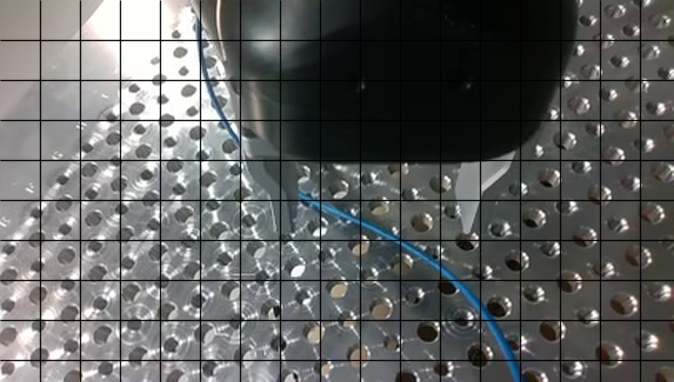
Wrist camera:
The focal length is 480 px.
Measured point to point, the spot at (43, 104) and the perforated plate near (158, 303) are 14.2 centimetres apart.
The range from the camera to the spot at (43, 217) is 22.9 centimetres.
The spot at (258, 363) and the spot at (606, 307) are 13.1 centimetres apart.
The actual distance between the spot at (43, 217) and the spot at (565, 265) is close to 23.1 centimetres.
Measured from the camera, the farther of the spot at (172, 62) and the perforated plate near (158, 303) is the spot at (172, 62).
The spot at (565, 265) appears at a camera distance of 18.5 centimetres.
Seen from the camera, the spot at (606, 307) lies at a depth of 17.6 centimetres.
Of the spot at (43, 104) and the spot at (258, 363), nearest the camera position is the spot at (258, 363).
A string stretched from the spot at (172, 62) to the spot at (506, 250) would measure 19.6 centimetres.
